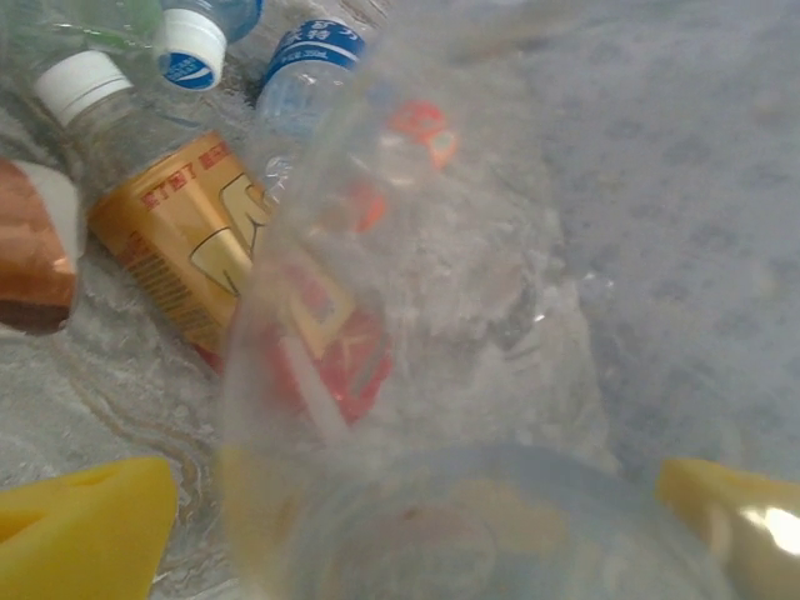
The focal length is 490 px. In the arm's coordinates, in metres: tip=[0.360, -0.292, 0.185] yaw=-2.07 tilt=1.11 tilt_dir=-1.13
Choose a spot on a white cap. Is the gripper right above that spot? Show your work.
White cap: pixel (81, 80)
Going straight down, the gripper lands at: (95, 484)
Gap right in the image ≈ -0.050 m
Gap up in the image ≈ 0.138 m
Image right, in the arm's axes = (cos(yaw), sin(yaw)) = (cos(-2.07), sin(-2.07)) = (-0.479, -0.878)
Image up, in the arm's axes = (-sin(yaw), cos(yaw)) = (0.878, -0.479)
Move = gap right · image right + gap up · image up = -0.050 · (-0.479, -0.878) + 0.138 · (0.878, -0.479) = (0.145, -0.022) m
New position = tip + move = (0.360, -0.292) + (0.145, -0.022) = (0.505, -0.314) m
Distance to move = √(0.145² + (-0.022)²) = 0.147 m
Lined up (within 0.02 m)? 0.147 ≥ 0.02, so no
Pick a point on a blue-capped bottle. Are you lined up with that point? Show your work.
Blue-capped bottle: pixel (315, 59)
Going straight down, the gripper lands at: (95, 484)
Gap right in the image ≈ 0.042 m
Gap up in the image ≈ 0.214 m
Image right, in the arm's axes = (cos(yaw), sin(yaw)) = (cos(-2.07), sin(-2.07)) = (-0.479, -0.878)
Image up, in the arm's axes = (-sin(yaw), cos(yaw)) = (0.878, -0.479)
Move = gap right · image right + gap up · image up = 0.042 · (-0.479, -0.878) + 0.214 · (0.878, -0.479) = (0.168, -0.139) m
New position = tip + move = (0.360, -0.292) + (0.168, -0.139) = (0.528, -0.431) m
Distance to move = √(0.168² + (-0.139)²) = 0.218 m
Lined up (within 0.02 m)? 0.218 ≥ 0.02, so no
